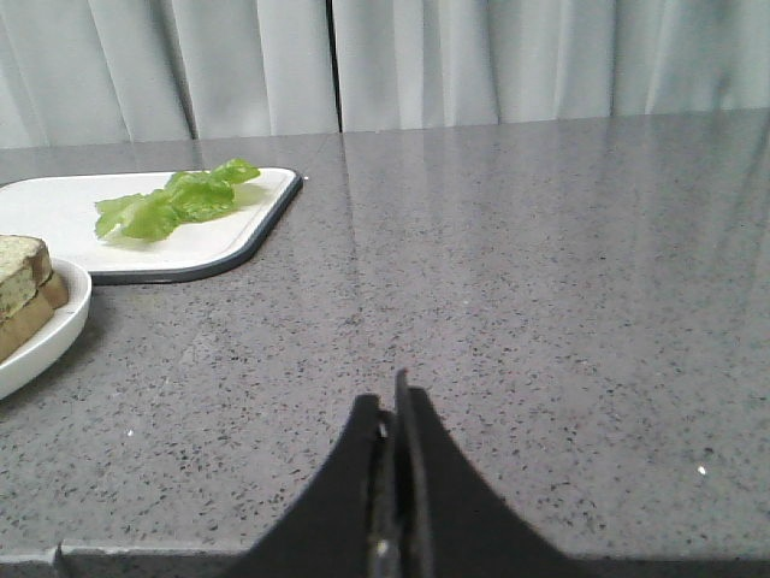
Give me the fingertip distance to the thick bread slice at (x=36, y=313). Answer in cm. No need to be exact.
29
Estimate the left/right move needed to align the gripper with the plate at (x=36, y=355). Answer in cm. No need to be exact.
17 left
left or right of the gripper, the lettuce at (x=194, y=198)?
left
Determine the axial distance between the fingertips and the plate at (x=36, y=355). Answer in cm. No need to be exact.
15
How much farther forward along the approach axis is the lettuce at (x=194, y=198) than the fingertips (cm)? No need to be exact.
37
